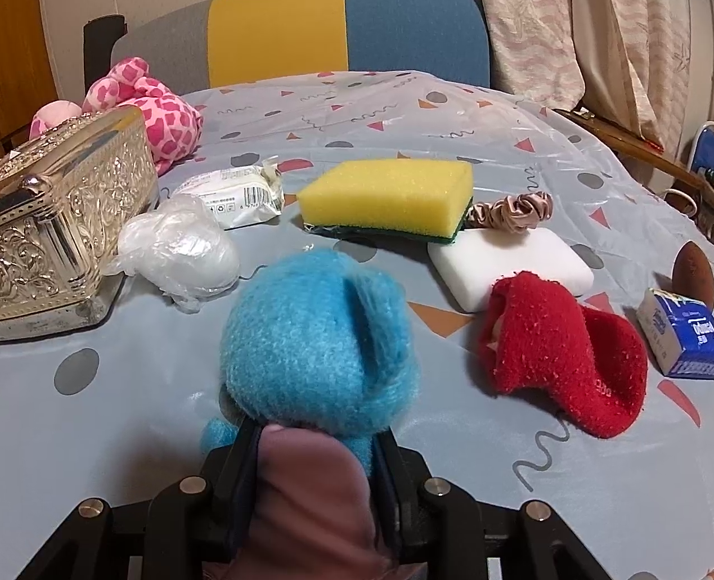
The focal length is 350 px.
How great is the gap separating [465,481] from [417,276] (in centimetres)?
11.8

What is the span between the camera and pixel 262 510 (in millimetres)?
78

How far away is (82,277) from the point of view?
0.138m

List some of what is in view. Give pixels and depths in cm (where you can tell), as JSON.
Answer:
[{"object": "ornate silver box", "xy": [42, 229], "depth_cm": 11.2}, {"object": "blue tissue pack", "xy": [689, 336]}, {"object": "white packet", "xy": [233, 195], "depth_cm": 23.1}, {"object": "plastic-wrapped ball", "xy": [177, 251], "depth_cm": 15.6}, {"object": "scrunchie", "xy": [515, 212], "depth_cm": 17.7}, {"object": "blue teddy", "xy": [318, 341], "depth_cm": 8.2}]

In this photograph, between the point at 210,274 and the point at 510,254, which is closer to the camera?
the point at 210,274

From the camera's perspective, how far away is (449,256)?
7.50 inches

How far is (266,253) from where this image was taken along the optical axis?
0.213 meters

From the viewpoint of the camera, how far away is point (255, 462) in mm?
84

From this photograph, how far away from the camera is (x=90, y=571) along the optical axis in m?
0.033

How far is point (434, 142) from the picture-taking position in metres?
0.371

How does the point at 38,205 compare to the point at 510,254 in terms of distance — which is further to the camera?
the point at 510,254

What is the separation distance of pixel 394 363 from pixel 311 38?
944mm

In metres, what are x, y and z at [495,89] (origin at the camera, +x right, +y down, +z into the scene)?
(0.400, -0.565, 0.792)

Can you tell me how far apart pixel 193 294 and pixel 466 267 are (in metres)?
0.148

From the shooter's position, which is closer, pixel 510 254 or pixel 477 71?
pixel 510 254

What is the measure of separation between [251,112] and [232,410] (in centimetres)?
57.9

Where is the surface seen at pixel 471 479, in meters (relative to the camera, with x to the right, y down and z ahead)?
(0.044, 0.066, 0.106)

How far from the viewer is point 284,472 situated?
8.3 cm
